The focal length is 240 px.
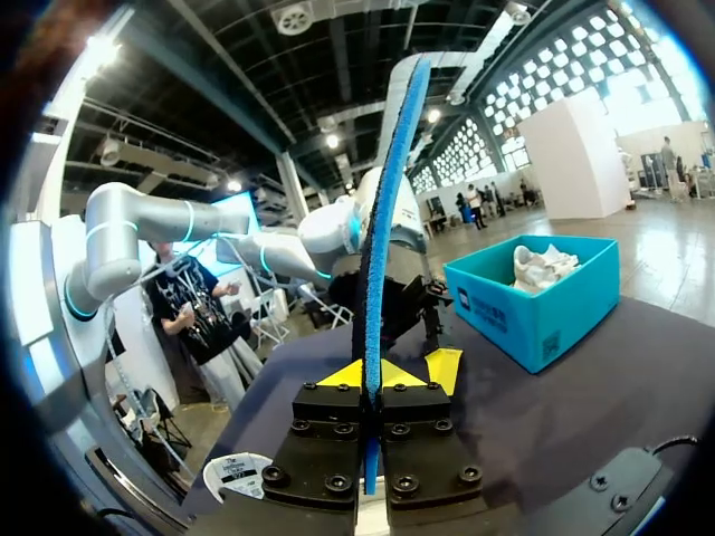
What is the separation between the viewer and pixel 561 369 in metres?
0.27

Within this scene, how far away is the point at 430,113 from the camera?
19.161 feet

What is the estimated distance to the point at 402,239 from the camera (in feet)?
1.00

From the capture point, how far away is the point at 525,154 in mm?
4827

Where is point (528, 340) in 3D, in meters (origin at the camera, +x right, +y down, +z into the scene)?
(0.240, 0.101, 0.296)

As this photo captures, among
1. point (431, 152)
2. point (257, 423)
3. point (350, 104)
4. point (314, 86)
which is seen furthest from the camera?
point (431, 152)

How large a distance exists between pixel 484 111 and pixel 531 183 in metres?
2.76

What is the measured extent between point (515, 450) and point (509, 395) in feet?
0.34

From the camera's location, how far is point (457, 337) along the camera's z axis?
508mm

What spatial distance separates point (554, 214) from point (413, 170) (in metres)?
4.57

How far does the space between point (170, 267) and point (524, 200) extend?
786.4 centimetres

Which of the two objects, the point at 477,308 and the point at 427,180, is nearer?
the point at 477,308

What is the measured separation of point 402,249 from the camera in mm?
288

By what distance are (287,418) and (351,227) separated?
402 millimetres

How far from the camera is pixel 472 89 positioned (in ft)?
16.24

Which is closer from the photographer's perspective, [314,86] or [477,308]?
[477,308]

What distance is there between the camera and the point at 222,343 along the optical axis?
1187mm

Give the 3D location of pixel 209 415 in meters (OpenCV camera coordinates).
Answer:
(-1.647, 1.424, 1.615)

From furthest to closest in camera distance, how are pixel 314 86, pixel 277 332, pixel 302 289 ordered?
pixel 314 86 > pixel 277 332 > pixel 302 289

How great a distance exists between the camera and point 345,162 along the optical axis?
7067mm

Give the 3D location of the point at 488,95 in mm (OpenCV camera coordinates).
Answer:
(3505, -5440, 4953)

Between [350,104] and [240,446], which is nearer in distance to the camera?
[240,446]

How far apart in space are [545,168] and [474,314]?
5807 mm
